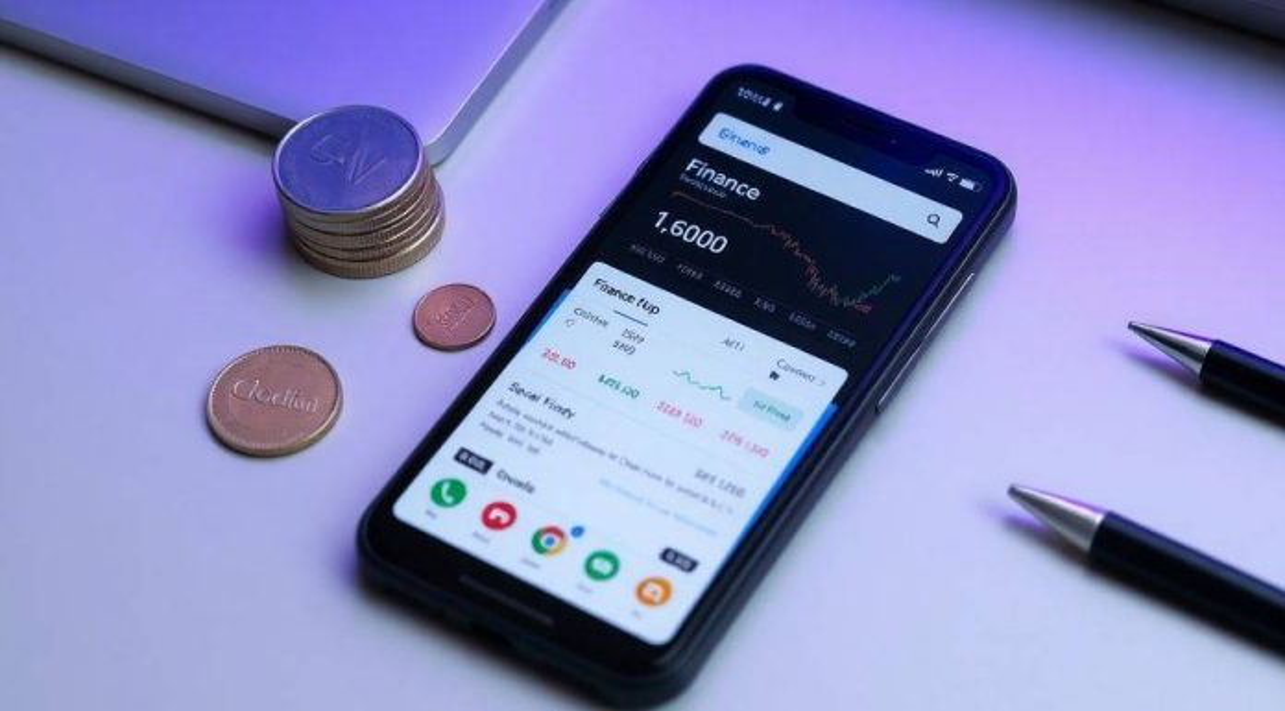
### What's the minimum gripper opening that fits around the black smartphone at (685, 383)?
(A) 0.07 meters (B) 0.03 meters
A

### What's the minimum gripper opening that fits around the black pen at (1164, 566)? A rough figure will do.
0.01 meters

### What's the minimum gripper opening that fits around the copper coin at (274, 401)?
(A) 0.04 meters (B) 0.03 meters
B

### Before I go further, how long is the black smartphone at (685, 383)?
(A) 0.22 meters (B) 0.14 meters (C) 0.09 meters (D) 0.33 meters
B

